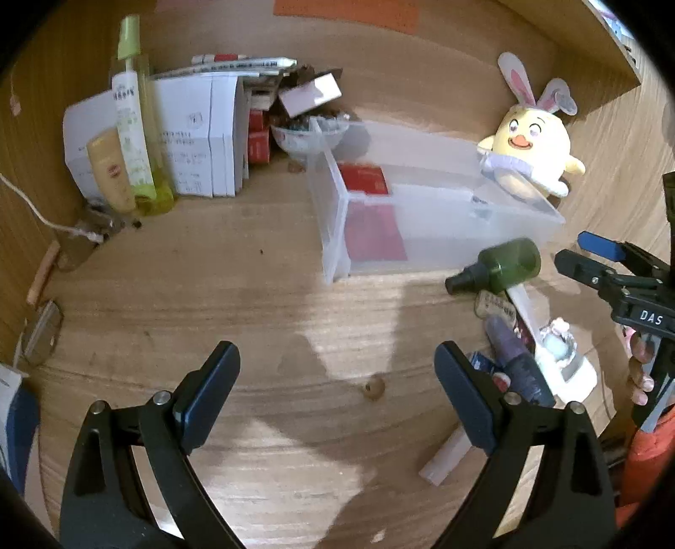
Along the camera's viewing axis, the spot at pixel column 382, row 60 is 11.3 inches out.
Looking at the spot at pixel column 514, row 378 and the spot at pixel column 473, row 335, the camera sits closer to the spot at pixel column 514, row 378.
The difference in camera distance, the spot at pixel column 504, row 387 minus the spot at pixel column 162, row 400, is 2.7 inches.
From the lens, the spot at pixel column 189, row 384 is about 2.8 inches away.
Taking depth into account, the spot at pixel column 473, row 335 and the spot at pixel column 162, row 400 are 7.9 inches apart.
